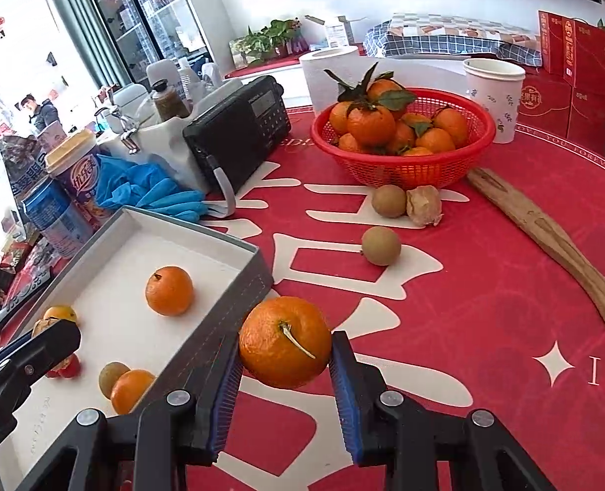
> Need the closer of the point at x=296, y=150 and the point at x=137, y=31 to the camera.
the point at x=296, y=150
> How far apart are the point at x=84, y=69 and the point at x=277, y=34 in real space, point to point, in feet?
5.1 feet
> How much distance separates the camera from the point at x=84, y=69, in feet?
5.4 feet
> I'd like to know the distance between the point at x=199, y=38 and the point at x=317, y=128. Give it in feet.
6.4 feet
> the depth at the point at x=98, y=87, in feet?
5.9 feet
